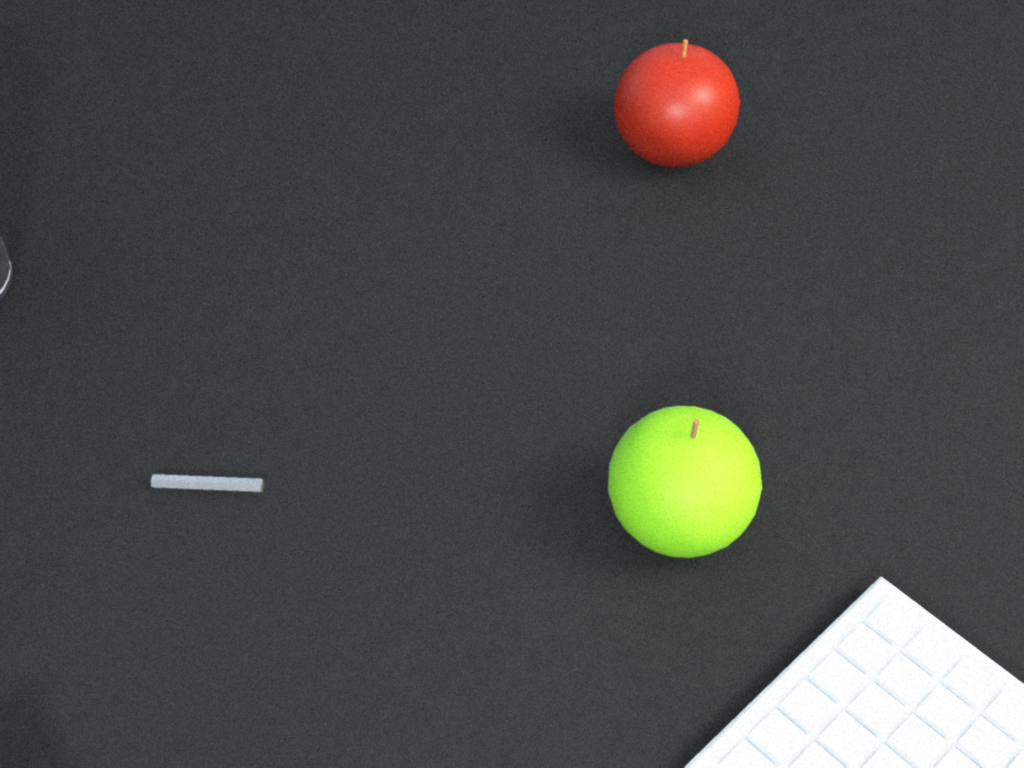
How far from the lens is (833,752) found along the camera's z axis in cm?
48.7

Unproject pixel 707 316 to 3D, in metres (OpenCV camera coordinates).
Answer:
(0.103, -0.036, 0.666)

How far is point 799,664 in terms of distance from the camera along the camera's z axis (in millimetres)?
513

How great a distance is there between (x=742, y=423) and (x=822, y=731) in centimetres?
17.0

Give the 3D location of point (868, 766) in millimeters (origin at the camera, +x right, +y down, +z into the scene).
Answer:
(136, 145, 481)

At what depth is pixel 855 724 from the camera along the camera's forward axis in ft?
1.617

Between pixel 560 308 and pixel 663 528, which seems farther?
pixel 560 308

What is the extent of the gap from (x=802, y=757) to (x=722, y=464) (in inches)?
4.70

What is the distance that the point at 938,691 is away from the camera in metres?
0.503

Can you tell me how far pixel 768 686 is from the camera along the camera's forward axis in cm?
50.8

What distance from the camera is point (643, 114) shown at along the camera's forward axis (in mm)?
708

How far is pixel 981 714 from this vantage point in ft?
1.642

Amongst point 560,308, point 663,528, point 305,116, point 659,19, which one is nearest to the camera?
point 663,528

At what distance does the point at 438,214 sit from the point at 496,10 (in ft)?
0.704

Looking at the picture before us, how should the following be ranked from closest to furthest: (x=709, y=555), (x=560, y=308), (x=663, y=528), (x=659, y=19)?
1. (x=663, y=528)
2. (x=709, y=555)
3. (x=560, y=308)
4. (x=659, y=19)

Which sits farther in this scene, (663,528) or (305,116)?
(305,116)

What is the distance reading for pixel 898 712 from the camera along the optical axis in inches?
19.56

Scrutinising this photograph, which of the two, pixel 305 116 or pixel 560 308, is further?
pixel 305 116

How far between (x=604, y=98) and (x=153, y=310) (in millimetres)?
313

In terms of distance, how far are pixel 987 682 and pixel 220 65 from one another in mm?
580

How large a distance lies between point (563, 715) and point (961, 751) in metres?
0.155

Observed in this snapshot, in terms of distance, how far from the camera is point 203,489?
580mm

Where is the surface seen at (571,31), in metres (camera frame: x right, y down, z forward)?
(0.040, -0.235, 0.843)
